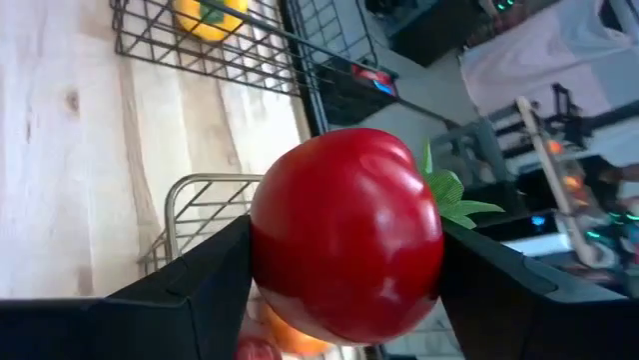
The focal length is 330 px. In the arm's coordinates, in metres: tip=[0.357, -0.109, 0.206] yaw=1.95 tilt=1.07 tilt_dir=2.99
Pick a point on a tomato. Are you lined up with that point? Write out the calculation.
Tomato: at (346, 233)
Spot straight below the gripper: (350, 234)
Offset right in the picture ≈ -0.022 m
Offset up in the picture ≈ -0.010 m
Picture right, in the arm's axes = (cos(yaw), sin(yaw)) = (cos(1.95), sin(1.95)) = (-0.370, 0.929)
Picture up, in the arm's axes = (-sin(yaw), cos(yaw)) = (-0.929, -0.370)
Move = offset right · picture right + offset up · picture up = -0.022 · (-0.370, 0.929) + (-0.010) · (-0.929, -0.370) = (0.017, -0.017) m
Goal = tip + move = (0.357, -0.109) + (0.017, -0.017) = (0.374, -0.126) m
Length of the move = √(0.017² + (-0.017)²) = 0.024 m
Lined up (within 0.02 m)? 0.024 ≥ 0.02, so no
